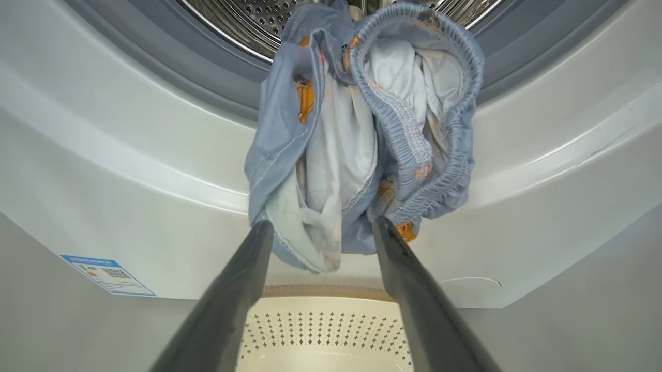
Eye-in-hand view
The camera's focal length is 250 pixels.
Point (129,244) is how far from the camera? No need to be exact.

Approximately 228 mm.

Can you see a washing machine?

Yep.

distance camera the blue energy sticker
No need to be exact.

Approximately 276 mm.

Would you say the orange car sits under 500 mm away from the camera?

Orange car not found.

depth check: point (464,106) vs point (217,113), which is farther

Point (217,113).

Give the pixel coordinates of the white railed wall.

No white railed wall in this image.

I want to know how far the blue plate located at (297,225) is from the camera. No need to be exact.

Blue plate not found.

